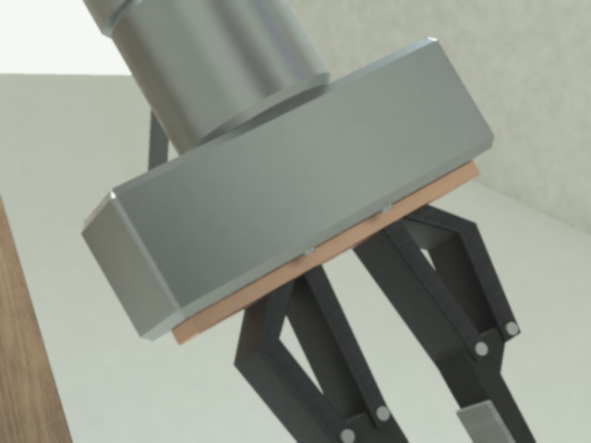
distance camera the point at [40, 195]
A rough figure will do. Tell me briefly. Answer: From the viewpoint of this photo, the point at [40, 195] is 422 cm away.
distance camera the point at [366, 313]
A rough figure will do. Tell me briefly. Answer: From the viewpoint of this photo, the point at [366, 313] is 353 cm away.
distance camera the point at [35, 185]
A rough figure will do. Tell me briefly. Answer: From the viewpoint of this photo, the point at [35, 185] is 430 cm away.
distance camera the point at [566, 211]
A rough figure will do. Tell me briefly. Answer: From the viewpoint of this photo, the point at [566, 211] is 440 cm away.
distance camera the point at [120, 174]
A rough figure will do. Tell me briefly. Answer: From the viewpoint of this photo, the point at [120, 174] is 450 cm away.
